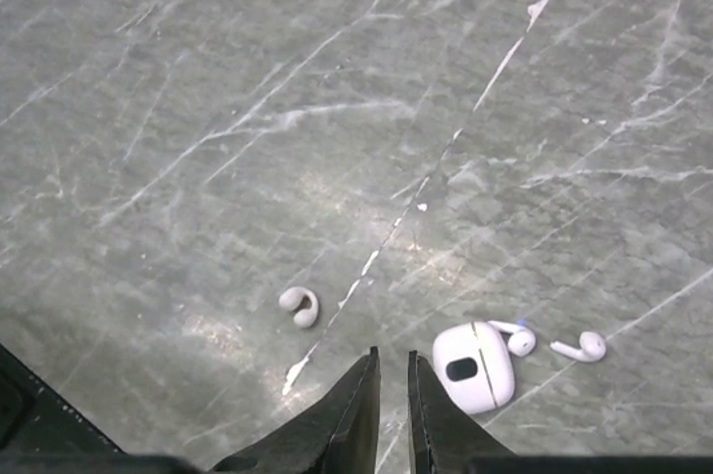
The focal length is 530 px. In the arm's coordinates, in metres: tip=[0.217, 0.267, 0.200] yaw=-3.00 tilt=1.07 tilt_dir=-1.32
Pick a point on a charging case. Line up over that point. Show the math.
Charging case: at (473, 369)
Going straight down, the gripper lands at: (463, 385)
Offset right in the picture ≈ 0.008 m
Offset up in the picture ≈ 0.010 m
Picture right, in the arm's axes = (cos(yaw), sin(yaw)) = (cos(-3.00), sin(-3.00)) = (-0.990, -0.141)
Picture up, in the arm's axes = (-sin(yaw), cos(yaw)) = (0.141, -0.990)
Move = offset right · picture right + offset up · picture up = 0.008 · (-0.990, -0.141) + 0.010 · (0.141, -0.990) = (-0.007, -0.011) m
Target = tip + move = (0.217, 0.267) + (-0.007, -0.011) = (0.210, 0.256) m
Distance to move = √((-0.007)² + (-0.011)²) = 0.013 m
Lined up before moving (within 0.02 m)? 0.013 < 0.02, so yes
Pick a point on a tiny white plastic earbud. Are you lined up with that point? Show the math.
Tiny white plastic earbud: at (521, 342)
Going straight down, the gripper lands at: (463, 385)
Offset right in the picture ≈ 0.037 m
Offset up in the picture ≈ 0.026 m
Picture right, in the arm's axes = (cos(yaw), sin(yaw)) = (cos(-3.00), sin(-3.00)) = (-0.990, -0.141)
Picture up, in the arm's axes = (-sin(yaw), cos(yaw)) = (0.141, -0.990)
Move = offset right · picture right + offset up · picture up = 0.037 · (-0.990, -0.141) + 0.026 · (0.141, -0.990) = (-0.033, -0.031) m
Target = tip + move = (0.217, 0.267) + (-0.033, -0.031) = (0.184, 0.236) m
Distance to move = √((-0.033)² + (-0.031)²) = 0.045 m
Lined up (within 0.02 m)? 0.045 ≥ 0.02, so no
